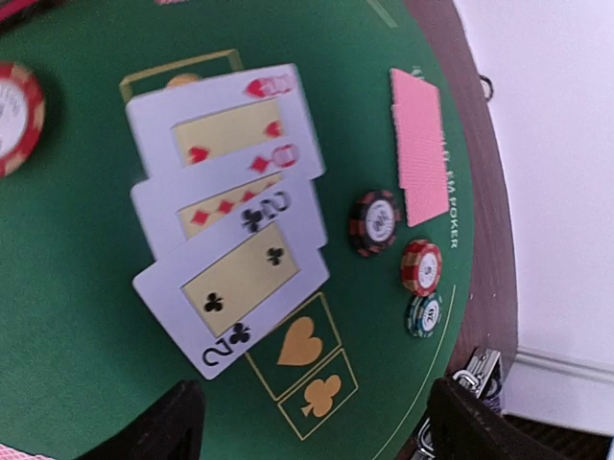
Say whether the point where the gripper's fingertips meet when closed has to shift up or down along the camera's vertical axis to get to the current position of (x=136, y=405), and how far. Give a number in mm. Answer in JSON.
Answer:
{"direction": "down", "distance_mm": 26}

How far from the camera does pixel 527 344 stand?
21.43 inches

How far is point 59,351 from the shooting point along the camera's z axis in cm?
9.7

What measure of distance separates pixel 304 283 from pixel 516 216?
409mm

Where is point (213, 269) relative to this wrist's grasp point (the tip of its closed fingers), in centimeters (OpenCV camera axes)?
(-4.6, -3.6, 4.8)

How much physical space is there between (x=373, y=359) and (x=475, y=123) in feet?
0.879

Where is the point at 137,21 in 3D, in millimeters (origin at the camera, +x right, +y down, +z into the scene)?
(-75, -89, 107)

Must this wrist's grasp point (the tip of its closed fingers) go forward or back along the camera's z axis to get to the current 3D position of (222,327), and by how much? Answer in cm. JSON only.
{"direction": "forward", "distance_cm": 5.2}

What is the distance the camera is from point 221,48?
0.438ft

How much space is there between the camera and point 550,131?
326 millimetres

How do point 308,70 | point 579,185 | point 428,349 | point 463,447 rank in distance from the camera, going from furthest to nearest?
point 579,185, point 428,349, point 308,70, point 463,447

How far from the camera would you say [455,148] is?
0.276 metres

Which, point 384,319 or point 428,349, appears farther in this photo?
point 428,349

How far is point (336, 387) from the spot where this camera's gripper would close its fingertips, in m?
0.117

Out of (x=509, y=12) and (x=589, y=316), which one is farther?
(x=589, y=316)

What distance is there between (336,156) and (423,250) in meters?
0.097

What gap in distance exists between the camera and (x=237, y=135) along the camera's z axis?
0.144m

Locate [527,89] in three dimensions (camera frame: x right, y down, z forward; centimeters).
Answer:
(26.9, -17.2, 31.9)

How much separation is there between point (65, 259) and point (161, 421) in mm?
75

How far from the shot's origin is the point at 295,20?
0.518 feet

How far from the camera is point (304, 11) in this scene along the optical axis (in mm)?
161

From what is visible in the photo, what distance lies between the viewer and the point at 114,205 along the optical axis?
112mm

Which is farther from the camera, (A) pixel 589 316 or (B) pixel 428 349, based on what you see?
(A) pixel 589 316

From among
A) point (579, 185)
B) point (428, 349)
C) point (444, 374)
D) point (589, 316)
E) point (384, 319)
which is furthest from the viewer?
point (589, 316)

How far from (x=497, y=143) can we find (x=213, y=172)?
1.215 ft

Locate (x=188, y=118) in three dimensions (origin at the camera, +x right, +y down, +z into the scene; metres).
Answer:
(-0.053, -0.047, 0.128)

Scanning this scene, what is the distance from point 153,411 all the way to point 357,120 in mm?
182
